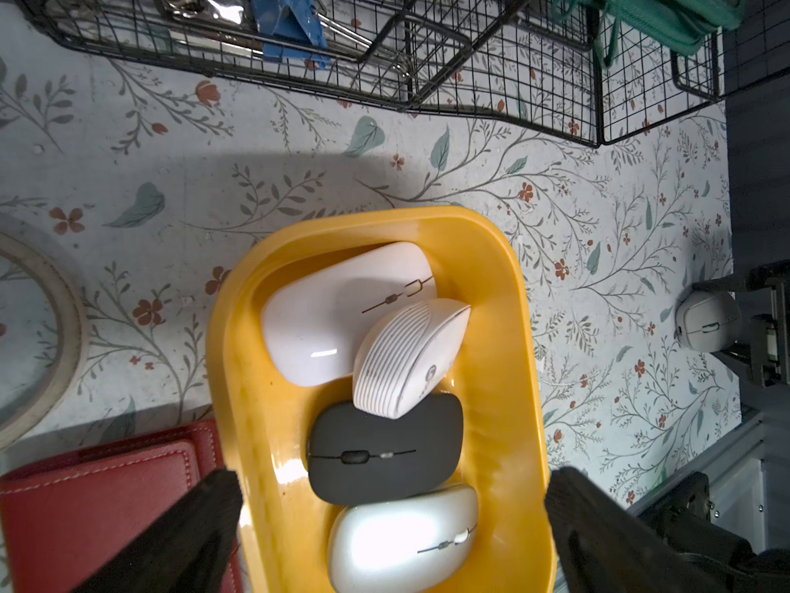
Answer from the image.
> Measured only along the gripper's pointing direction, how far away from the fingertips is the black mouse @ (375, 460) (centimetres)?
6.7cm.
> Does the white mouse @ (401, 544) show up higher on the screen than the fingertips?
No.
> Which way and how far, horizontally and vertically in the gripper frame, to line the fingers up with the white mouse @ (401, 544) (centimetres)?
0.8cm to the right / 12.5cm down.
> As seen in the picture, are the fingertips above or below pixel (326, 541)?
Above.
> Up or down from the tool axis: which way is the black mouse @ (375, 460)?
Down.
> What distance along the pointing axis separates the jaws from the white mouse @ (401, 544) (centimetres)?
5.2cm.
